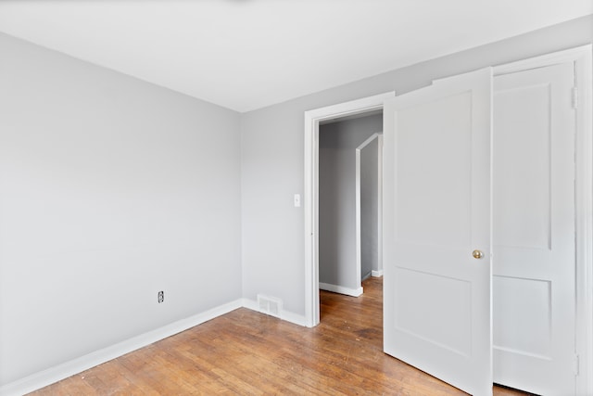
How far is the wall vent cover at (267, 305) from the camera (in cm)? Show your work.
Edge pixels: (256, 302), (281, 308)
True span ≈ 28.0 cm
Span in the image = √((281 - 256)² + (308 - 302)²) = 26 px
Focal length ≈ 290 px
Depth = focal length × true span / span in the image = 290 × 28.0 / 26 = 312.3 cm
